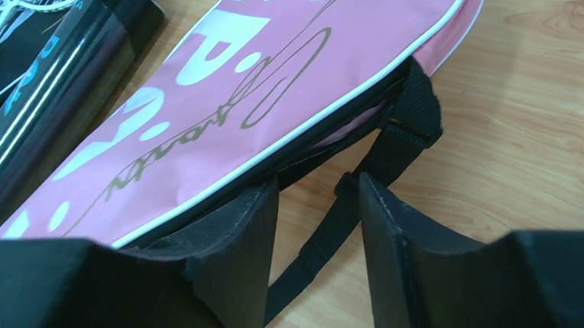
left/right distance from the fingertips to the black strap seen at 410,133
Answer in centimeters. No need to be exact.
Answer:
About 4 cm right.
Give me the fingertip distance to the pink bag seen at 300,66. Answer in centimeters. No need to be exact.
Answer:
Close to 6 cm.
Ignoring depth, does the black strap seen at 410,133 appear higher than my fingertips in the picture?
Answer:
Yes.
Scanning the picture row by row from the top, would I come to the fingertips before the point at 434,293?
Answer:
Yes.
